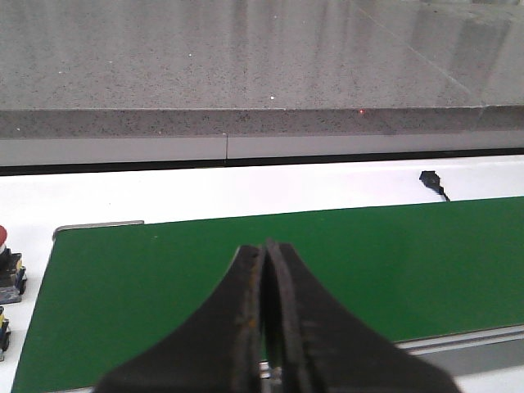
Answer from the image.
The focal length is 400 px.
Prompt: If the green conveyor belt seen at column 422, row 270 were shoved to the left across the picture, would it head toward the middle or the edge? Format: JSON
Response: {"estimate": "the middle"}

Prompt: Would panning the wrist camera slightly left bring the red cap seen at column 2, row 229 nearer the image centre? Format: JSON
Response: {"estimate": "yes"}

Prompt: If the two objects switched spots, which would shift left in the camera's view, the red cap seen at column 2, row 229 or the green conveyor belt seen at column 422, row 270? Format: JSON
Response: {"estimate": "the green conveyor belt"}

